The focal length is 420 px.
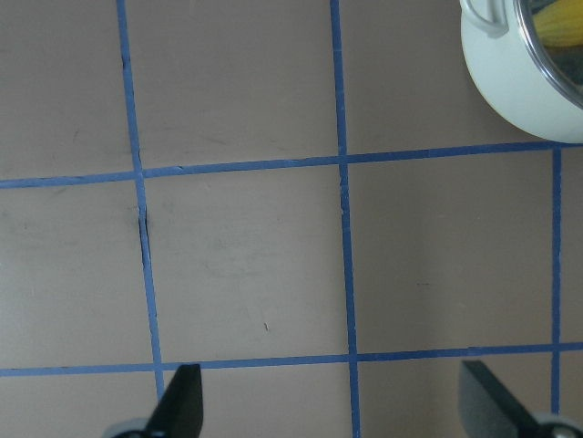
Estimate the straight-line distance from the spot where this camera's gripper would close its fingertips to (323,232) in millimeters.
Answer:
335

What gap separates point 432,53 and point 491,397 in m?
0.427

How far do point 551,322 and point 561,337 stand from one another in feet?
0.072

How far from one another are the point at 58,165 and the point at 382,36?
40.2cm

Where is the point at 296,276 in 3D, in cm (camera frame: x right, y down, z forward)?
(0.1, 6.9, 50.0)

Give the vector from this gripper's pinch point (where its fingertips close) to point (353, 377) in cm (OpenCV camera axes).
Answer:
(5.9, 13.4, 35.0)

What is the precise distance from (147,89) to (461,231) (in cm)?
39.6

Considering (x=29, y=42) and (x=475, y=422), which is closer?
(x=475, y=422)

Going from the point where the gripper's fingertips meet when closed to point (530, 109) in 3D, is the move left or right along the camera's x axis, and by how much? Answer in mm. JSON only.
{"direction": "right", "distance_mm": 202}

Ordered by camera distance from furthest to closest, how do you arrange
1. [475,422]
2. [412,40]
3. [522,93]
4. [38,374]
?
[38,374], [412,40], [522,93], [475,422]

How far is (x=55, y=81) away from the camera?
48.7cm

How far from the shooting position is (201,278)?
0.505 m

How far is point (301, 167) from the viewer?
1.592 ft

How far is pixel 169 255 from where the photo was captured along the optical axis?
50.3 cm

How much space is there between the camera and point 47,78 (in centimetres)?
48.7

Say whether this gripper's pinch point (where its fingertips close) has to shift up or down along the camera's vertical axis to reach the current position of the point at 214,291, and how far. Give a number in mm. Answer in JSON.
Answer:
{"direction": "down", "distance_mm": 29}

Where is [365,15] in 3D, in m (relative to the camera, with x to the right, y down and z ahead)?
(0.078, -0.224, 0.464)

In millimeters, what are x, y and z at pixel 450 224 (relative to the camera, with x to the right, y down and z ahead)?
(179, 8, 485)

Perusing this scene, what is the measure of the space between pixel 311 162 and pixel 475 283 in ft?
0.778

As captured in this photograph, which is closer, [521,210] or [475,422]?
[475,422]

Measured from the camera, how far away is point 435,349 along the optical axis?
1.649ft

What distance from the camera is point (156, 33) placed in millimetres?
476

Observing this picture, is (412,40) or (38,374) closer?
(412,40)

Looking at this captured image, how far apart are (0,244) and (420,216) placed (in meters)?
0.505

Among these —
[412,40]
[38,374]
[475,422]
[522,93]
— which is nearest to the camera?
[475,422]

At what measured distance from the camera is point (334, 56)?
47.0 cm

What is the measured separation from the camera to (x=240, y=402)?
20.49 inches
